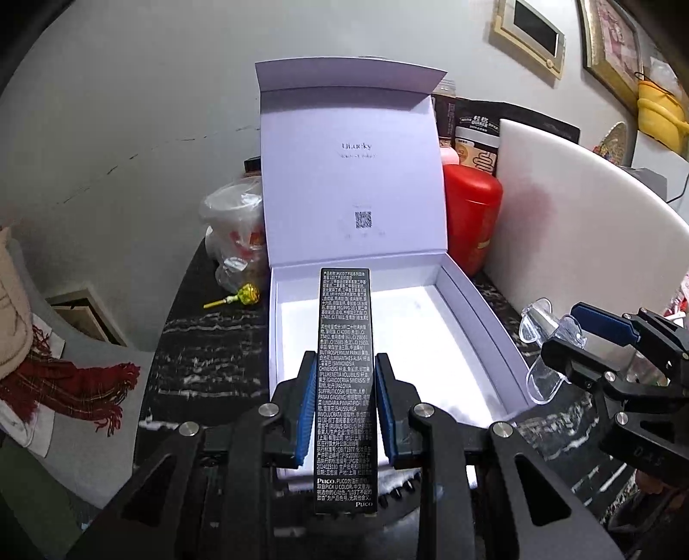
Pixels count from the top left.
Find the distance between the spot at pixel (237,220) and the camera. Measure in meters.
Around 0.273m.
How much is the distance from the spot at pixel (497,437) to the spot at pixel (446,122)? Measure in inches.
Looks like 16.4in.
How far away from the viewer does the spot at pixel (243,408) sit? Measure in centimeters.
About 22.3cm from the camera.
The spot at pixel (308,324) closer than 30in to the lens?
Yes
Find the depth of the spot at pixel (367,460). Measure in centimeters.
It's about 9.0cm away.
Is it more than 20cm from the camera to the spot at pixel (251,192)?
Yes
